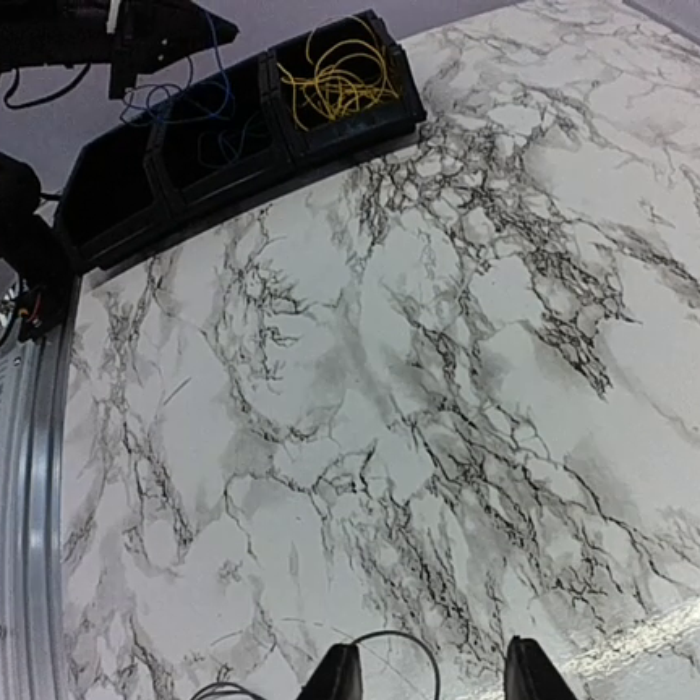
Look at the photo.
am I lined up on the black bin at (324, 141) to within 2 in No
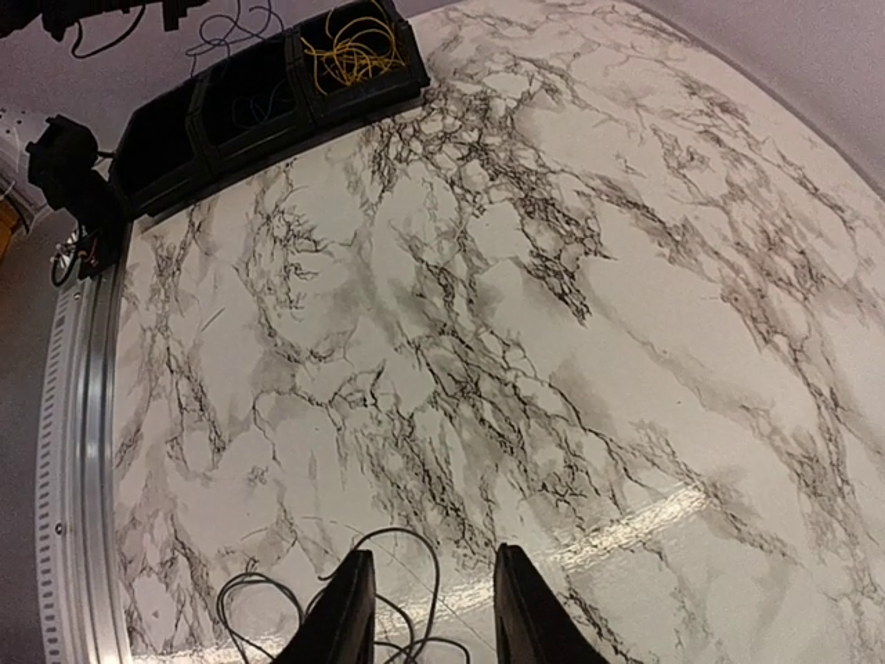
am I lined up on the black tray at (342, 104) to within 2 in No
